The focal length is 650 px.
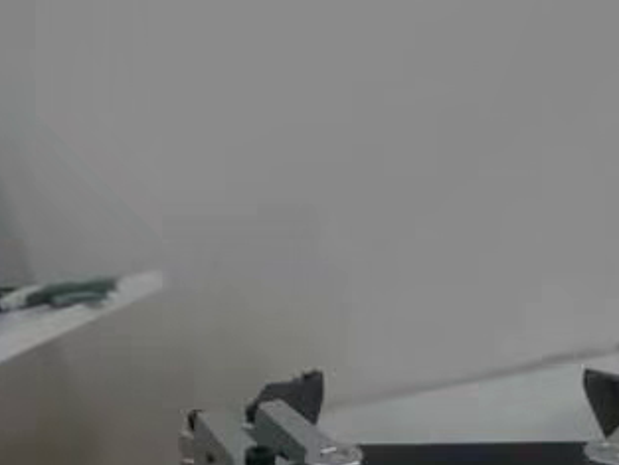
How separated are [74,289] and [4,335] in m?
0.114

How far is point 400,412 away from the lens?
2.240 ft

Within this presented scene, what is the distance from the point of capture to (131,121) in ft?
2.576

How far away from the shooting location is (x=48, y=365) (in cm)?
87.9

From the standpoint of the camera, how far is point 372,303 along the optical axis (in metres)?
0.737

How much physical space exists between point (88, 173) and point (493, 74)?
1.584 ft

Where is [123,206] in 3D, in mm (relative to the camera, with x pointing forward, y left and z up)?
(808, 213, 30)

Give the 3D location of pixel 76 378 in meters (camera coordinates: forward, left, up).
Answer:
(0.871, 0.286, -0.183)

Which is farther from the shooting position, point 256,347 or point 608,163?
point 256,347

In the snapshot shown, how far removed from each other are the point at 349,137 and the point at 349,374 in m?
0.273

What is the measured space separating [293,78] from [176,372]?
1.253 feet

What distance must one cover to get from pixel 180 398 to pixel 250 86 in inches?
15.25

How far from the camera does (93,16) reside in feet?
2.549

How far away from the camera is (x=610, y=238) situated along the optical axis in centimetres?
64.4

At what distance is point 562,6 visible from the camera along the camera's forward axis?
2.030 feet

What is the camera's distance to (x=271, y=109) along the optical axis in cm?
73.2

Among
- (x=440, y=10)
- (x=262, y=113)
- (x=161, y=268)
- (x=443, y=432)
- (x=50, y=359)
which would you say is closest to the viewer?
(x=443, y=432)

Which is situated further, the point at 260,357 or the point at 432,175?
the point at 260,357

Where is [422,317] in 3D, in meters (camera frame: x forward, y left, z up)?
(0.722, -0.127, -0.096)

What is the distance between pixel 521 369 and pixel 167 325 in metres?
0.422

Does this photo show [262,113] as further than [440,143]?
Yes

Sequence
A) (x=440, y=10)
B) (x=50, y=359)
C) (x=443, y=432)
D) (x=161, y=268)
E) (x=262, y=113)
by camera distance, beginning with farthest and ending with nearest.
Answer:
(x=50, y=359)
(x=161, y=268)
(x=262, y=113)
(x=440, y=10)
(x=443, y=432)

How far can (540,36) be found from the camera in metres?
0.630
